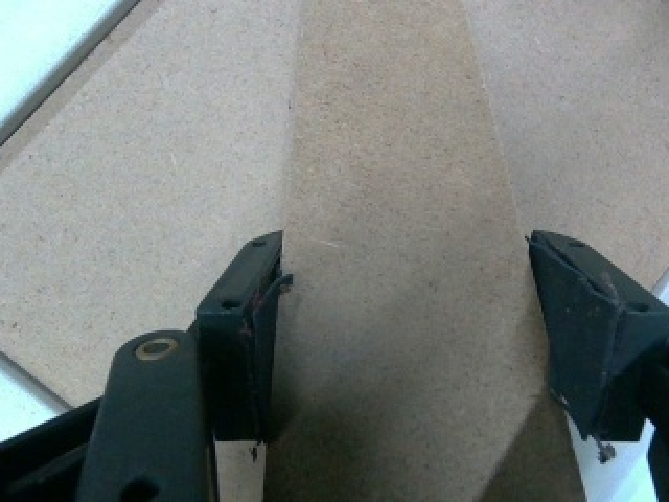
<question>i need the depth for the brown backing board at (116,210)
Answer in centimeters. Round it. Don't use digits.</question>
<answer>sixteen centimetres</answer>
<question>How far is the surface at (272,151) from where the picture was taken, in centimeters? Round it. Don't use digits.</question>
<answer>fifteen centimetres</answer>
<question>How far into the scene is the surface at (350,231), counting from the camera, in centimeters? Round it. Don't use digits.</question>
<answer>nine centimetres</answer>
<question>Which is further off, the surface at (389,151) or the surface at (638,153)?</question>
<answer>the surface at (638,153)</answer>
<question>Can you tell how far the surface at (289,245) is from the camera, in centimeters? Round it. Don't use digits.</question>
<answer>nine centimetres</answer>
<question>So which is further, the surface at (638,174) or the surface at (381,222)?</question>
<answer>the surface at (638,174)</answer>
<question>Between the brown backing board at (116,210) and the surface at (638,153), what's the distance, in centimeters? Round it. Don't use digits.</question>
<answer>eighteen centimetres</answer>
